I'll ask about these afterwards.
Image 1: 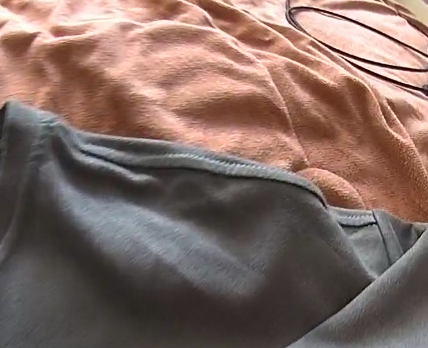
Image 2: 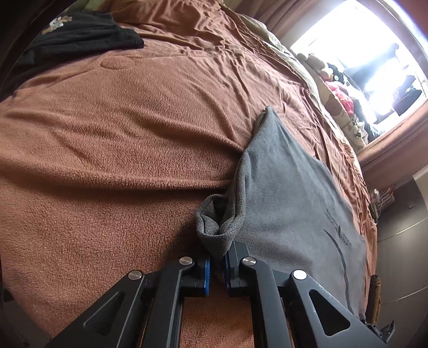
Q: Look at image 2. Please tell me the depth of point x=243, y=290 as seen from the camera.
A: 67 mm.
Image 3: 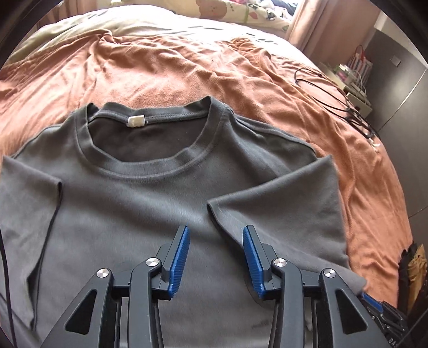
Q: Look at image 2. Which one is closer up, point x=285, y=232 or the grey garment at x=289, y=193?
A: Point x=285, y=232.
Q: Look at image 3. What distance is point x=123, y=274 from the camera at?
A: 66 mm.
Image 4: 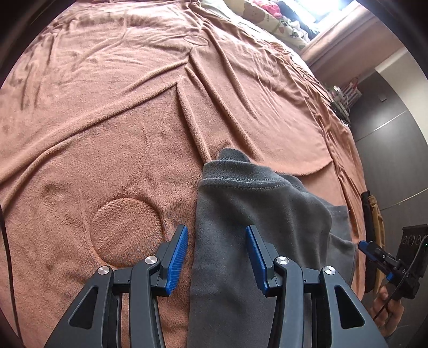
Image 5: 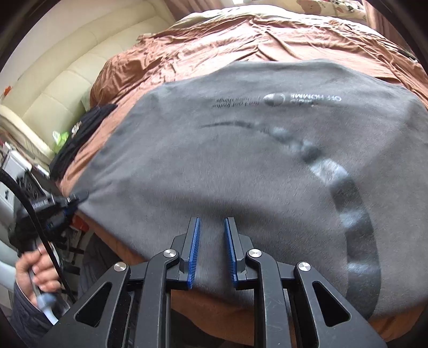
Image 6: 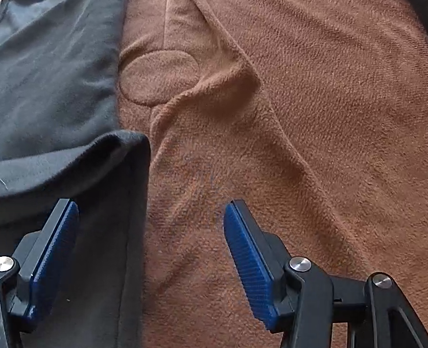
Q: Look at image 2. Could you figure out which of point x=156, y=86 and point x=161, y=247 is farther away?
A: Point x=156, y=86.
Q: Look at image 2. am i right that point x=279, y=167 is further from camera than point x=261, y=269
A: Yes.
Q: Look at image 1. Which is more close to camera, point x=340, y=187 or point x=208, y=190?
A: Point x=208, y=190.
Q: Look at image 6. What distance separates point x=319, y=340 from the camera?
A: 62 mm.
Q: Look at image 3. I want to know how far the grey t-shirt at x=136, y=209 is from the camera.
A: 151 mm.
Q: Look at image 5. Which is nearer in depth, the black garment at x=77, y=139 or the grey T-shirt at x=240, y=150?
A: The grey T-shirt.
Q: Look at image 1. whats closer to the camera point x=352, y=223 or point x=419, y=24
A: Point x=352, y=223.
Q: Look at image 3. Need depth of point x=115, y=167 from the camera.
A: 162 mm.
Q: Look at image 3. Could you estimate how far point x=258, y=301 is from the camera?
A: 129 mm.
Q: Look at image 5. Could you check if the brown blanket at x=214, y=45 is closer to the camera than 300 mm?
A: No.
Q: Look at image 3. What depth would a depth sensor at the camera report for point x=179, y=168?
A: 178 mm.
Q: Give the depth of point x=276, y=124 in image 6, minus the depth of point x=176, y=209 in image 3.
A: 49 mm.
